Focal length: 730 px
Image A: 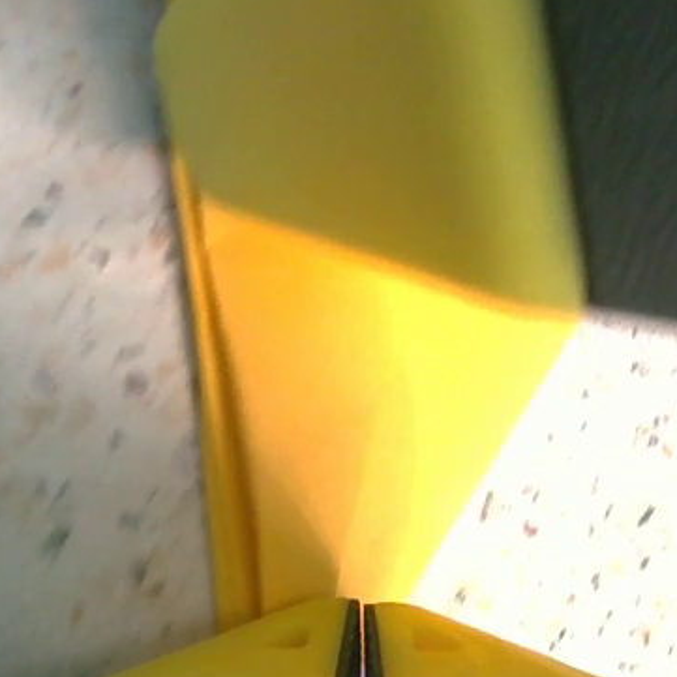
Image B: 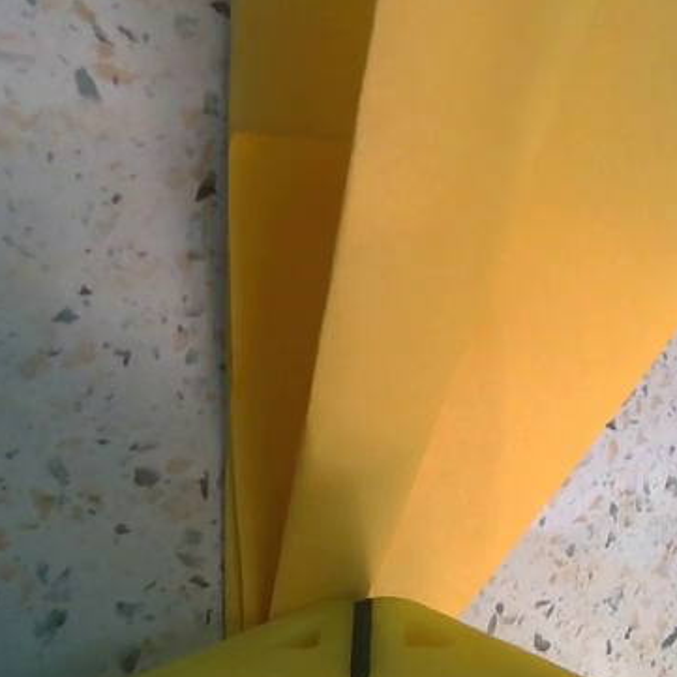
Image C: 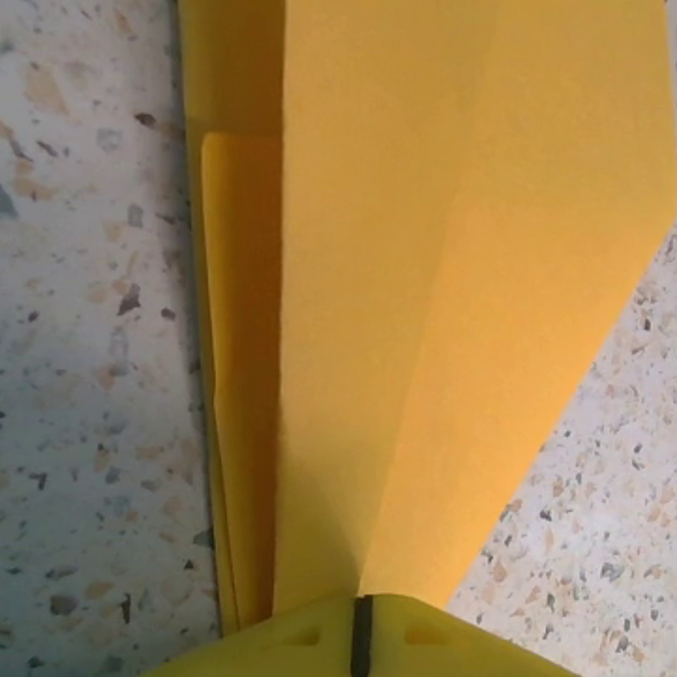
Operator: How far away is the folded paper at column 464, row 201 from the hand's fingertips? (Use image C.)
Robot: 60 millimeters
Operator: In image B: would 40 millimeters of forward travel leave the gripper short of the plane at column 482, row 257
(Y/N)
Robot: N
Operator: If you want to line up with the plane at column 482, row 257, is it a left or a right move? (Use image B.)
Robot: Right
